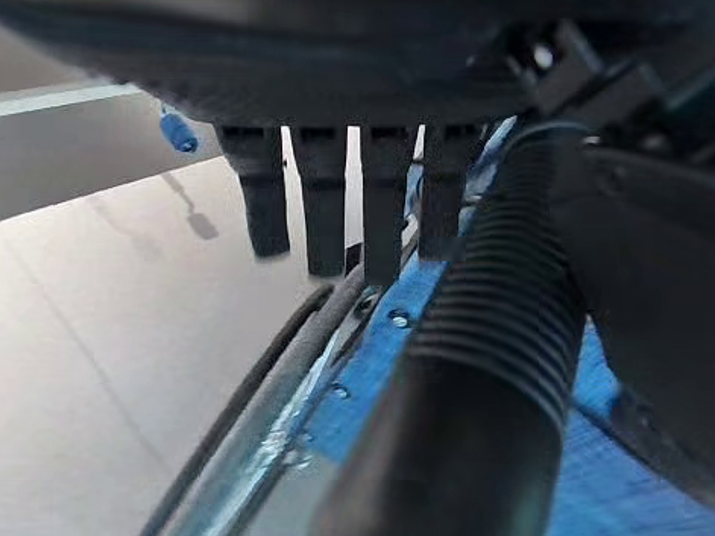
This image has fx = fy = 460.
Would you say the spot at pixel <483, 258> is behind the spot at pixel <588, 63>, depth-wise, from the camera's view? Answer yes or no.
Yes

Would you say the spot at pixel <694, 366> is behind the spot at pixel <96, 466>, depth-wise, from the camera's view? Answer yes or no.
No

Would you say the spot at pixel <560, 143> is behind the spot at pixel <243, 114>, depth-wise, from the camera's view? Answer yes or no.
No

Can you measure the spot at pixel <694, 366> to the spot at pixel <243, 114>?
~8.5cm

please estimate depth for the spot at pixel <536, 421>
~7.7cm

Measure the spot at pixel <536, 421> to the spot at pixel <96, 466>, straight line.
~75.1cm

